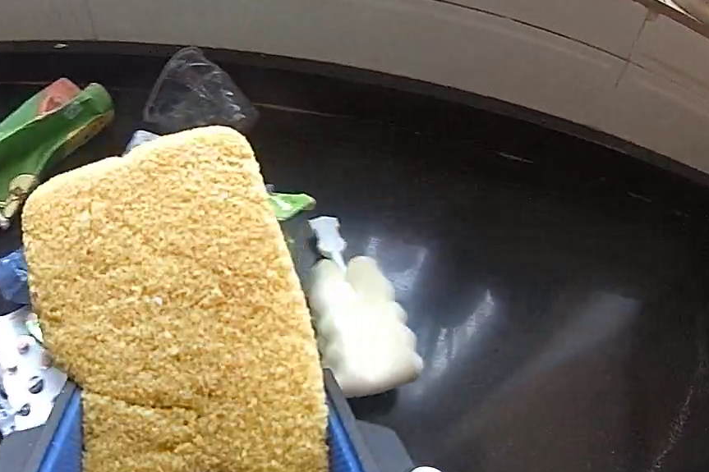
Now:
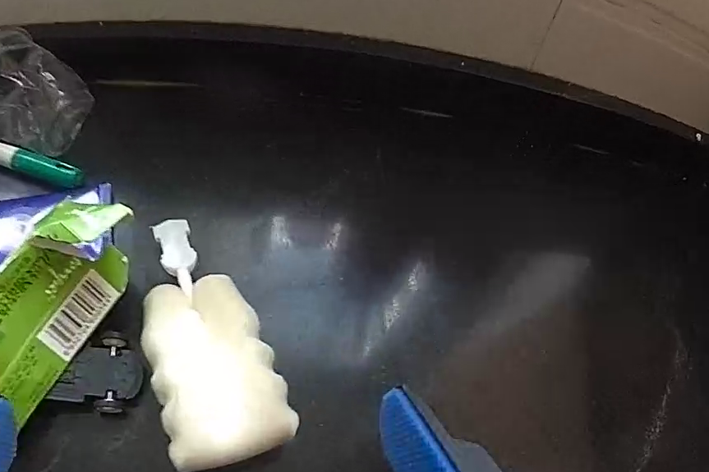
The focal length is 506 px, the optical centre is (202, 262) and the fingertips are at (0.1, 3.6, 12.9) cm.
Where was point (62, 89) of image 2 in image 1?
[238, 105]
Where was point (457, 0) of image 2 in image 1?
[542, 69]
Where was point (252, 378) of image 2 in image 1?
[393, 330]
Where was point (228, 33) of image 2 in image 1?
[364, 77]
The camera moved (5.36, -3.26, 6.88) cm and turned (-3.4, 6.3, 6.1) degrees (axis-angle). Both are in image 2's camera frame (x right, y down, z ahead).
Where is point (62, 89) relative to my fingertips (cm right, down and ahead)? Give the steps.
Same point in image 1: (238, 105)
Lens distortion: too large to triangulate
Estimated depth ≈ 27.4 cm
Right of the camera ≈ -8.1 cm
Down from the camera ≈ -10.1 cm
Offset = (right, down, depth) − fingertips = (-8.1, -10.1, 27.4) − (0.1, 3.6, 12.9) = (-8.2, -13.7, 14.5) cm
Between the fingers? no
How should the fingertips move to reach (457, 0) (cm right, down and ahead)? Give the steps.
Same point in image 1: (542, 69)
Lens distortion: too large to triangulate
Estimated depth ≈ 24.3 cm
Right of the camera ≈ 15.2 cm
Down from the camera ≈ -15.6 cm
Offset = (right, down, depth) − fingertips = (15.2, -15.6, 24.3) − (0.1, 3.6, 12.9) = (15.1, -19.2, 11.4) cm
Between the fingers? no
